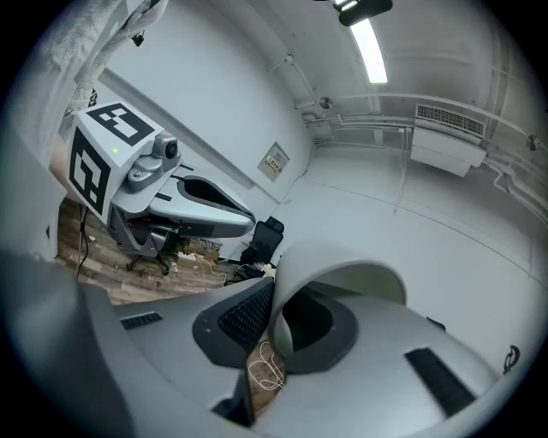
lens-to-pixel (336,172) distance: 7 feet.
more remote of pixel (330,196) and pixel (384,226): Pixel (330,196).
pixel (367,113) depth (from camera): 4 feet.
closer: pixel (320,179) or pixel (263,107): Pixel (263,107).
